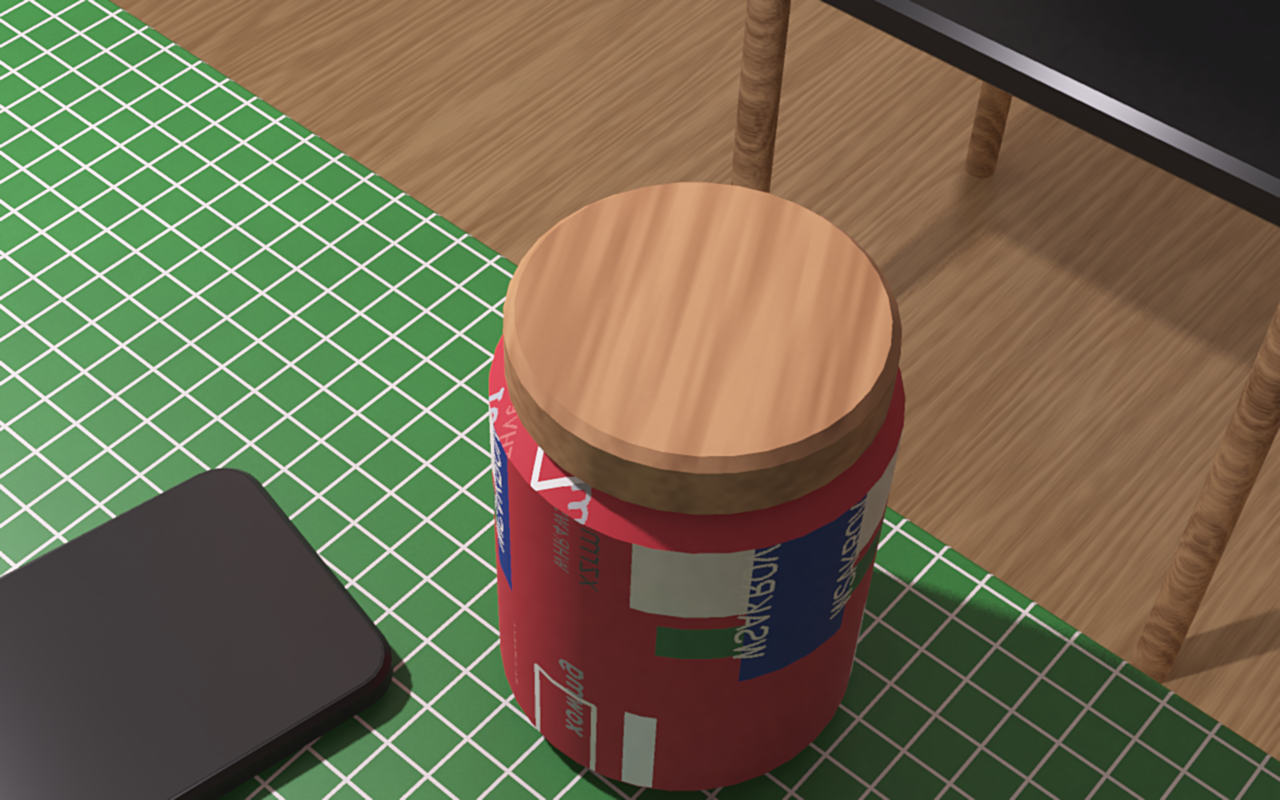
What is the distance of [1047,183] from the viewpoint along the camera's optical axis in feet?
5.50

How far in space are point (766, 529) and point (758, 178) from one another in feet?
3.23

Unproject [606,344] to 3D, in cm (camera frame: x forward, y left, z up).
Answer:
(32.1, 0.6, 1.0)

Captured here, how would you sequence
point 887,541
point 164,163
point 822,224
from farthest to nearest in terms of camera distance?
point 164,163 → point 887,541 → point 822,224

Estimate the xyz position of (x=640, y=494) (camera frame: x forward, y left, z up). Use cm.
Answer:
(31.2, 0.0, -1.6)

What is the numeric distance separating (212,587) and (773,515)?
14.6cm

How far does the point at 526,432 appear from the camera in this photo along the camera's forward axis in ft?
1.08

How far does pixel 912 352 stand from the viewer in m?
1.54

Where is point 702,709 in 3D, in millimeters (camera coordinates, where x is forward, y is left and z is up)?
(355, -12, -59)

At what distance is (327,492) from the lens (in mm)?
433

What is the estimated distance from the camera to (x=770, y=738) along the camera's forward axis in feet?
1.22

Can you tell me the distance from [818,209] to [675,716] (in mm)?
1318

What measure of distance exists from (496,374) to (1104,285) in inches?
52.23

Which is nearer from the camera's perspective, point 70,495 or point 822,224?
point 822,224

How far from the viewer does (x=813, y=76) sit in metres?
1.77

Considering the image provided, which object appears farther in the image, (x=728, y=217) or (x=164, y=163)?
(x=164, y=163)

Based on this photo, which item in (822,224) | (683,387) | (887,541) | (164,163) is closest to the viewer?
(683,387)

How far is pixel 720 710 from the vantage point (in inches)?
14.01

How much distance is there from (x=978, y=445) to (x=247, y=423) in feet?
3.57

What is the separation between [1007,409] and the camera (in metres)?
1.50

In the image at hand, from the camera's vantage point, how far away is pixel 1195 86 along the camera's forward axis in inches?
41.29

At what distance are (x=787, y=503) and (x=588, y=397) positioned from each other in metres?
0.04

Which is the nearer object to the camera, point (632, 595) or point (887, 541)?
point (632, 595)
